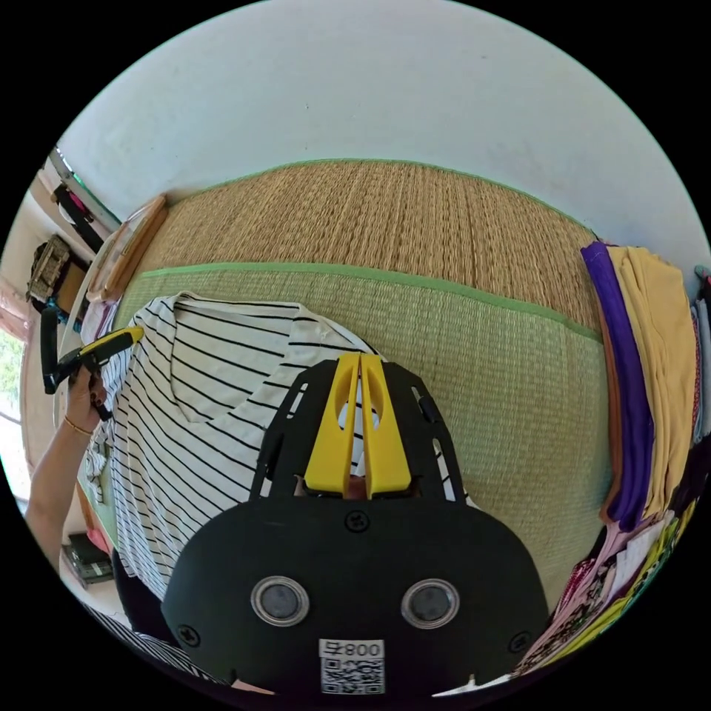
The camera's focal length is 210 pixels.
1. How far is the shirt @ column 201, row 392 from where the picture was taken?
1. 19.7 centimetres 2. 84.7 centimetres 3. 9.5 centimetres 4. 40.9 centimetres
1.
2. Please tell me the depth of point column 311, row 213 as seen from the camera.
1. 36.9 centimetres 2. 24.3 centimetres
2.
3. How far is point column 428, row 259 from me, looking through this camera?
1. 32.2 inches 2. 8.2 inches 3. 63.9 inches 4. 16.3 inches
2.
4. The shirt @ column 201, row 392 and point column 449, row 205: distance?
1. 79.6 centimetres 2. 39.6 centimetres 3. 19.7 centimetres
2.
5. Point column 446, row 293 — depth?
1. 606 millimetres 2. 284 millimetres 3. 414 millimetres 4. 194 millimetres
4.
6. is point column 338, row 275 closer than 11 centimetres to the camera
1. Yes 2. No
2.
